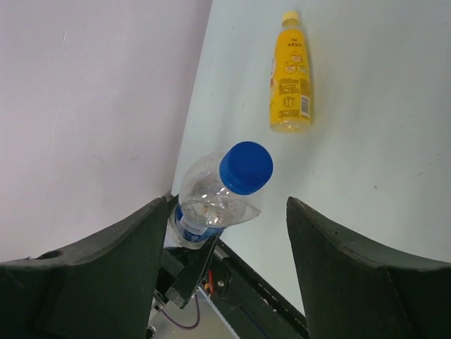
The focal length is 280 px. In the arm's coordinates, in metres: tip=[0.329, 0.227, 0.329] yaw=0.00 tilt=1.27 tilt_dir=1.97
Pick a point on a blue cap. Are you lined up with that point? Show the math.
Blue cap: pixel (246, 167)
Where the gripper would land if lowered vertically: (426, 213)
Offset right in the picture ≈ 0.004 m
Offset up in the picture ≈ 0.020 m
Picture right, in the arm's axes = (cos(yaw), sin(yaw)) = (cos(0.00), sin(0.00)) = (1.000, 0.000)
Picture up, in the arm's axes = (-sin(yaw), cos(yaw)) = (0.000, 1.000)
Move = offset right × picture right + offset up × picture up = 0.004 × (1.000, 0.000) + 0.020 × (0.000, 1.000) = (0.004, 0.020) m
New position = tip + move = (0.329, 0.227) + (0.004, 0.020) = (0.333, 0.247) m
Length of the move = √(0.004² + 0.020²) = 0.02040 m
Lined up (within 0.02 m)? 0.02040 ≥ 0.02, so no
